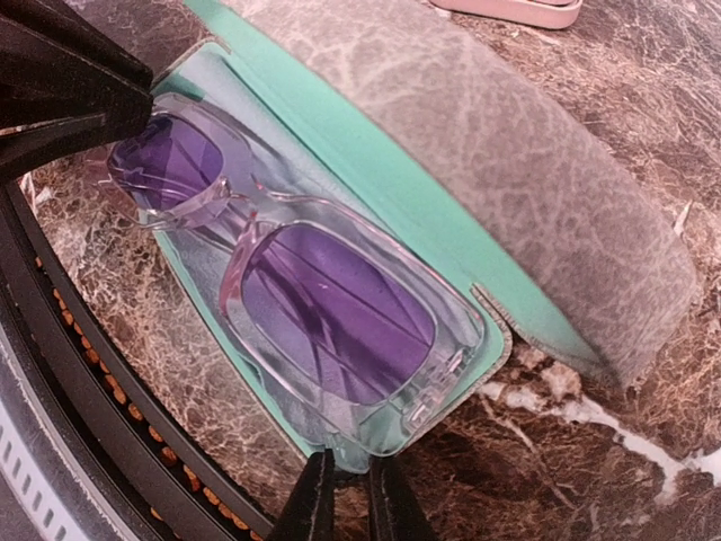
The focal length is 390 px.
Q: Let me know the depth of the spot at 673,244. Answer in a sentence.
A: From the viewpoint of this photo, the spot at 673,244 is 1.2 inches away.
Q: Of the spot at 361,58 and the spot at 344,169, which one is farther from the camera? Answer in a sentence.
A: In terms of distance to the camera, between the spot at 344,169 and the spot at 361,58 the larger belongs to the spot at 344,169.
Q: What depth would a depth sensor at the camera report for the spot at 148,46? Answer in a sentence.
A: Along the camera's viewing axis, the spot at 148,46 is 6.3 inches out.
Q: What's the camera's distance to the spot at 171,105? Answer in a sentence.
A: From the viewpoint of this photo, the spot at 171,105 is 4.9 inches away.
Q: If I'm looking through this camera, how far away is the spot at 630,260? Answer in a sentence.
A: The camera sees the spot at 630,260 at a depth of 1.2 inches.
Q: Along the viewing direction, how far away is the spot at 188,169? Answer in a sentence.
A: From the viewpoint of this photo, the spot at 188,169 is 4.4 inches away.
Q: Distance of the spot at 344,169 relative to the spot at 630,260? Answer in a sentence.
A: In the real scene, the spot at 630,260 and the spot at 344,169 are separated by 3.3 inches, point to point.
